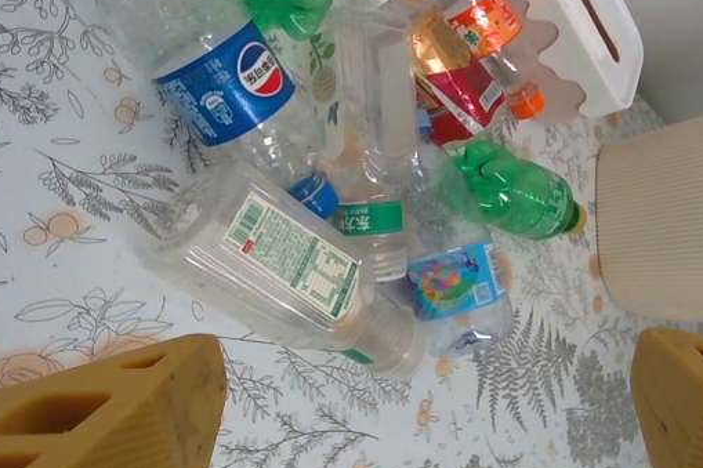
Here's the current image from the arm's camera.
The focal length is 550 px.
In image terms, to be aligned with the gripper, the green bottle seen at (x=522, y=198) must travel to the left.
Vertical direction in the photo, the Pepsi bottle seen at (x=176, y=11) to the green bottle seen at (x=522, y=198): down.
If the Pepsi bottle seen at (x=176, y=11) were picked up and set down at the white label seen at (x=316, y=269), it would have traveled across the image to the right.
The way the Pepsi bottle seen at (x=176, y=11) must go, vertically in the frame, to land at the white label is down.
